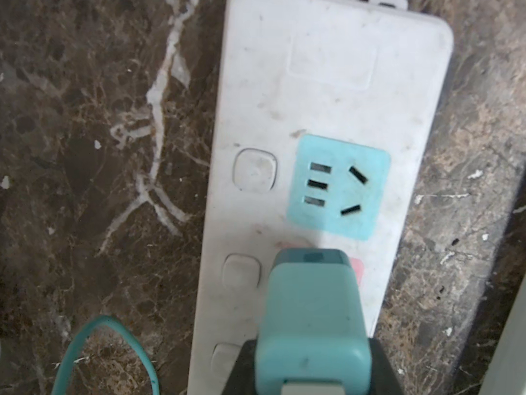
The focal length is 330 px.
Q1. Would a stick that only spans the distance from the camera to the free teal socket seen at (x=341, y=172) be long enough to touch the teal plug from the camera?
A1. yes

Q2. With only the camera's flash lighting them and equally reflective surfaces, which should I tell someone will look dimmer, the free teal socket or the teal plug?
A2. the free teal socket

